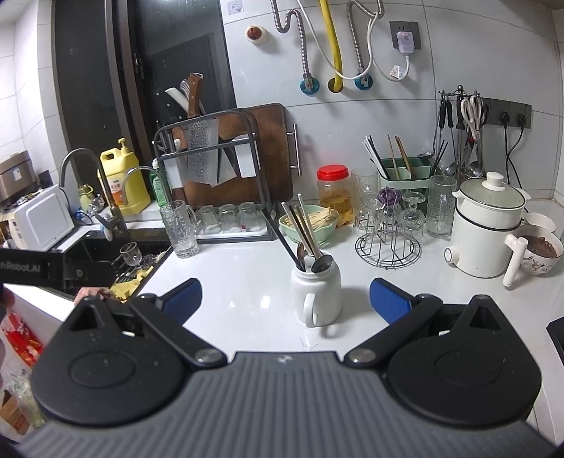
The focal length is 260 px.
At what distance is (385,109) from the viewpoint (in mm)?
678

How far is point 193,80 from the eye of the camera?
0.560 m

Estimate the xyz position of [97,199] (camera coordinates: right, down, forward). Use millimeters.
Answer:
(-988, -95, 1121)

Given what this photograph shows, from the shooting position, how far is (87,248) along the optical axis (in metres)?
1.032

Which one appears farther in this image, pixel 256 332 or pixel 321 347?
pixel 256 332

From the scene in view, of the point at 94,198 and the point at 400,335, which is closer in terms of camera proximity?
the point at 400,335

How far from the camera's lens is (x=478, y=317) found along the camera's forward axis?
0.068 metres

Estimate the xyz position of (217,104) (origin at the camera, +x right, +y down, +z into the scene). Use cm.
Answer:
(-21.6, -36.4, 76.7)

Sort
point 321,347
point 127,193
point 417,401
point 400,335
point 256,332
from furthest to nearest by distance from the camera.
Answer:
1. point 127,193
2. point 256,332
3. point 321,347
4. point 400,335
5. point 417,401

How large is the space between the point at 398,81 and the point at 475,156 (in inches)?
12.46

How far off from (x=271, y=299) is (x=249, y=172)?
0.332 m

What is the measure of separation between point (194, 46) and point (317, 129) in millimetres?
555

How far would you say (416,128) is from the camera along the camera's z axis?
68.3 centimetres

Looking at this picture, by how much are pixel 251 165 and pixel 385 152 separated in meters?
0.406

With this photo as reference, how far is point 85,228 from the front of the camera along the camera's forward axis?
109.5 cm

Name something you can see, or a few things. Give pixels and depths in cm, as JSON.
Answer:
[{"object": "green utensil caddy", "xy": [406, 174], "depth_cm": 67.9}, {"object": "white mug", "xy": [318, 288], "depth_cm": 40.3}]

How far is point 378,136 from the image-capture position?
0.719m

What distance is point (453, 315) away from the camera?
7.5 cm
